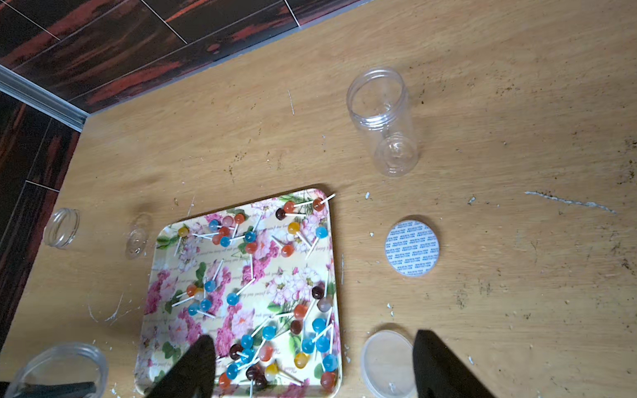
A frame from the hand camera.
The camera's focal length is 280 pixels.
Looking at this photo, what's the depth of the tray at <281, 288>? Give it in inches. Roughly 13.4 inches.
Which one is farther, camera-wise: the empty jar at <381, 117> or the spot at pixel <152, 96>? Probably the spot at pixel <152, 96>.
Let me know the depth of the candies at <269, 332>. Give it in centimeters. 31.8 centimeters, roughly.
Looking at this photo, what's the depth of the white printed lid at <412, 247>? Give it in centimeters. I'd say 28.8 centimeters.
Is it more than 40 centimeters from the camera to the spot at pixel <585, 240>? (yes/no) no
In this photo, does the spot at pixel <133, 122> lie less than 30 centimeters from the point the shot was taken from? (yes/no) no
